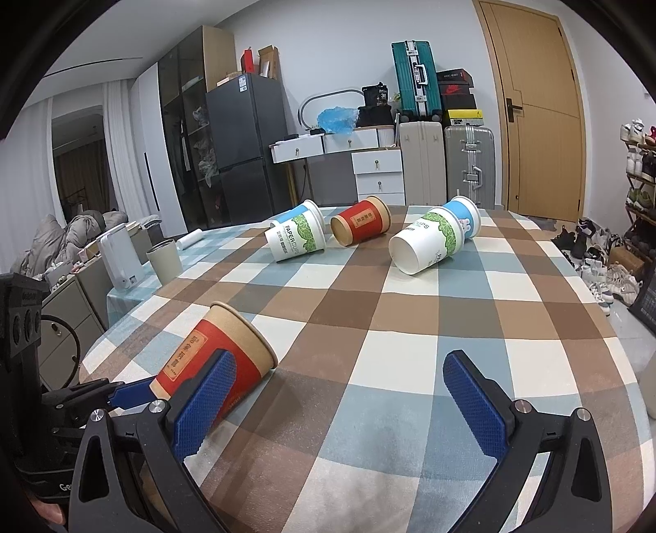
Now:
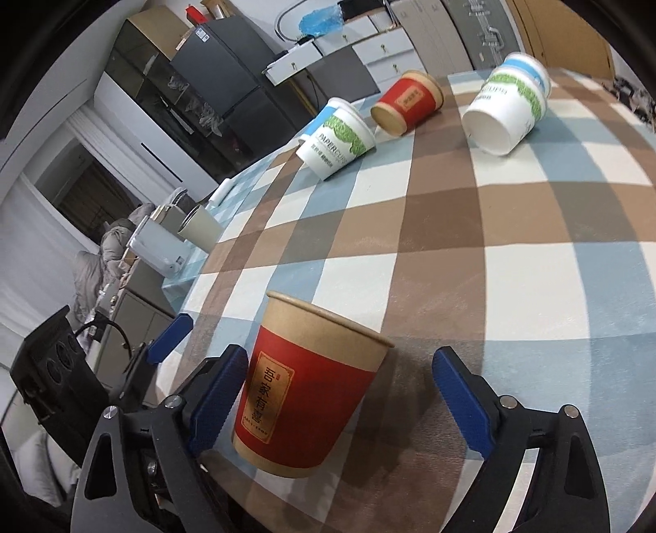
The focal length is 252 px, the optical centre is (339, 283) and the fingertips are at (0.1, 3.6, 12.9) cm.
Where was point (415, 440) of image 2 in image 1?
[279, 436]
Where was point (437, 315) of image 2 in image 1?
[319, 364]
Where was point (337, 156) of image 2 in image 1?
[292, 247]
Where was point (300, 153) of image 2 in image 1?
[267, 235]
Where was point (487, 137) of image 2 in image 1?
[402, 259]
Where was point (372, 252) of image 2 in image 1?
[290, 318]
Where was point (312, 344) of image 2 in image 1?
[229, 331]
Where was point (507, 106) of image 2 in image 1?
[424, 238]
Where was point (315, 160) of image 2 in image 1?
[276, 244]
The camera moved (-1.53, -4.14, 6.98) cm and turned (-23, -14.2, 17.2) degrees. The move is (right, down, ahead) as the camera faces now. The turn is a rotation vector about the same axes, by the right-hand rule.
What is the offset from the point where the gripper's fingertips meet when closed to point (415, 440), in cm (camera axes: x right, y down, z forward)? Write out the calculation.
Same point in image 1: (279, 436)
Lens distortion: large, but it mostly cancels out here
Without the rotation = (279, 436) rotated by (23, 14.2, -17.2) degrees = (373, 320)
Parallax in y = 320 - 440 = -120 px
Pixels from centre = 320 - 283 = 37 px
Depth = (focal length × move down - pixels from centre × move ahead) / parallax = (252 × (-4.14) - 37 × 6.98) / (-120) = (-1043.28 - 258.26) / (-120) = -1301.54 / (-120) = 10.8 cm
Right of the camera ≈ 3.9 cm
Down from the camera ≈ 8.1 cm
From the fingertips = (right, down, depth) - fingertips = (3.9, 8.1, 10.8) - (0.1, 3.6, 12.9) = (3.8, 4.5, -2.1) cm
Is that point where the fingertips would close? no
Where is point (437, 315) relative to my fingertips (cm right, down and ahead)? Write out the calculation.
Same point in image 1: (319, 364)
Lens distortion: small
Without the rotation = (319, 364) rotated by (23, 14.2, -17.2) degrees = (391, 254)
Parallax in y = 254 - 315 = -61 px
Pixels from centre = 254 - 283 = -29 px
Depth = (focal length × move down - pixels from centre × move ahead) / parallax = (252 × (-4.14) - (-29) × 6.98) / (-61) = (-1043.28 - (-202.42)) / (-61) = -840.86 / (-61) = 13.8 cm
Right of the camera ≈ 5.6 cm
Down from the camera ≈ 1.9 cm
From the fingertips = (right, down, depth) - fingertips = (5.6, 1.9, 13.8) - (0.1, 3.6, 12.9) = (5.5, -1.7, 0.9) cm
Is that point where the fingertips would close? no
